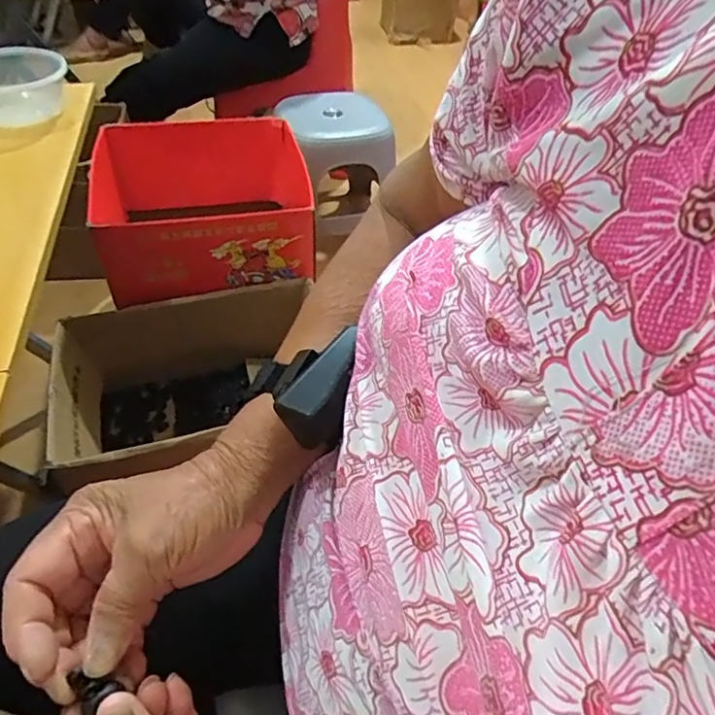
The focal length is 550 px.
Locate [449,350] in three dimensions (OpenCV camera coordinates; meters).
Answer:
(0.034, -0.003, 0.203)

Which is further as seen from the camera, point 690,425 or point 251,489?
point 251,489

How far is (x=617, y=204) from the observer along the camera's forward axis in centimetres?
15.4

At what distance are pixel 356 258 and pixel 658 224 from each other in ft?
0.71

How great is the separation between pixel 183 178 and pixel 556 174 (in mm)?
1078

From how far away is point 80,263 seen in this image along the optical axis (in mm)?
1205

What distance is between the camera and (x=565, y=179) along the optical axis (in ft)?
0.55

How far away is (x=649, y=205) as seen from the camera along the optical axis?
0.480 ft

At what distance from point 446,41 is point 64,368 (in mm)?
2399

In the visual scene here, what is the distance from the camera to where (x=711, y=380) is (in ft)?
0.42

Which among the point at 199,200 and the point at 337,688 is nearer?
the point at 337,688

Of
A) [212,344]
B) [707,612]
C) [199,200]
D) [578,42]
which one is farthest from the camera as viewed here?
[199,200]

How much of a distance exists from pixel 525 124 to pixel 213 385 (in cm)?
93.4

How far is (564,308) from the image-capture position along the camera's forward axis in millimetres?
168

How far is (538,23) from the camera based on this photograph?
0.608ft

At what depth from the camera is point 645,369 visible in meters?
0.14

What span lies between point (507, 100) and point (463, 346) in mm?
92

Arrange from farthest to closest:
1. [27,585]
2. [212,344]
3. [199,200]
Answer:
1. [199,200]
2. [212,344]
3. [27,585]

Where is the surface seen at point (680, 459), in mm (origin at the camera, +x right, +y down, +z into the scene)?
(79, 25, 135)

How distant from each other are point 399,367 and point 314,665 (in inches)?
6.23

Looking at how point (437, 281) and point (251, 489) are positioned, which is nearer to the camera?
point (437, 281)

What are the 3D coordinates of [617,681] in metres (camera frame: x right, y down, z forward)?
(0.065, 0.082, 0.139)

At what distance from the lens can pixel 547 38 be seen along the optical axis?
184 millimetres
